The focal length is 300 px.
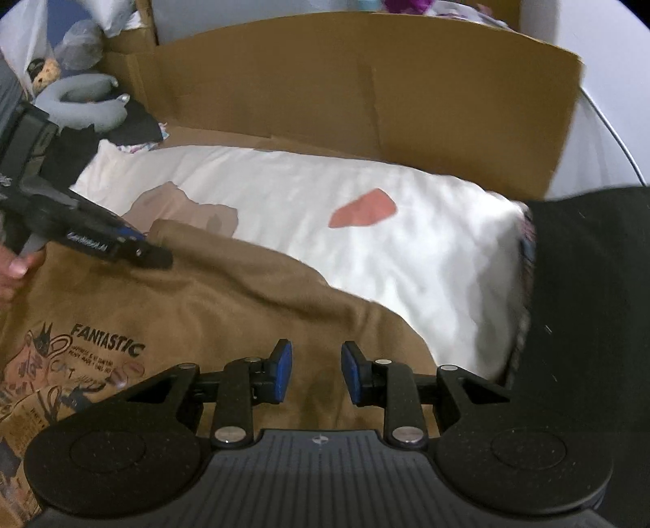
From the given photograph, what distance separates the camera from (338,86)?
1.189ft

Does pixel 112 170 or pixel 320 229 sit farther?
pixel 112 170

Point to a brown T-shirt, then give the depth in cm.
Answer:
[195,308], 23.4 cm

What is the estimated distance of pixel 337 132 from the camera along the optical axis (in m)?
0.42

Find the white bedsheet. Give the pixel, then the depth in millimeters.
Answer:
[333, 211], 314 millimeters

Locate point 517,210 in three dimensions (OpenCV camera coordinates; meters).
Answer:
(0.220, -0.076, 0.291)

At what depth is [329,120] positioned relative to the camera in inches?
16.18

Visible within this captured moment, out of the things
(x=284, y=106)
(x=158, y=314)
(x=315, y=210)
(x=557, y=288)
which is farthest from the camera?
(x=284, y=106)

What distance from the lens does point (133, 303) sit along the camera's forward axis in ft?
0.79

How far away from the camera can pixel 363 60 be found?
0.31m

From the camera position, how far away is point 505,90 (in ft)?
0.77

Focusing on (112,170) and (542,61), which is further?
(112,170)

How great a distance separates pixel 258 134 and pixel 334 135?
6.84 inches

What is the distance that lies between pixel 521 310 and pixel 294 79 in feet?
1.41

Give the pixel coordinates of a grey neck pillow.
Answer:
[85,103]

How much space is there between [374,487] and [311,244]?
0.826ft

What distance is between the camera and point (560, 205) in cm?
19.0

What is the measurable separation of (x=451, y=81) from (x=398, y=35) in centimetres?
8.4

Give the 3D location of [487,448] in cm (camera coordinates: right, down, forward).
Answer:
(3.3, 3.5, 4.8)

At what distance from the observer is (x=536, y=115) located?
0.23 meters
